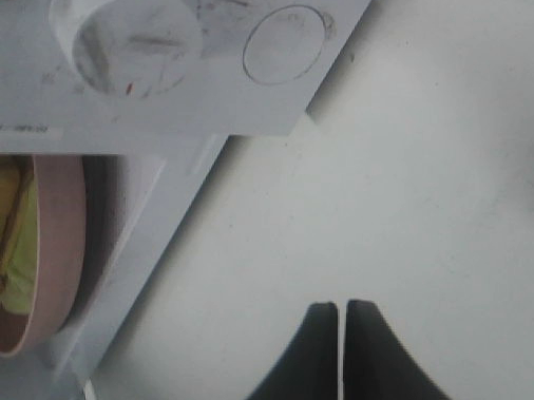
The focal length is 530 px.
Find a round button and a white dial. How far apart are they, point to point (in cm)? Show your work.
Round button: at (283, 43), depth ≈ 19.7 cm
White dial: at (128, 19), depth ≈ 13.8 cm
Difference in the image plane ≈ 3.6 cm
Depth difference = 19.7 - 13.8 = 5.9 cm
Total distance = √(difference in the image plane² + depth difference²) = √(3.6² + 5.9²) = 6.9 cm
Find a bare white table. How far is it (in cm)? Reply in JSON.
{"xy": [508, 234], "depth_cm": 19.4}
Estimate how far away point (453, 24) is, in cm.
20.3
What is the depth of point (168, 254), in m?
0.36
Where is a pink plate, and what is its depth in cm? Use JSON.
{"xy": [63, 246], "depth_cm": 28.3}
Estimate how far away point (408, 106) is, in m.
0.22
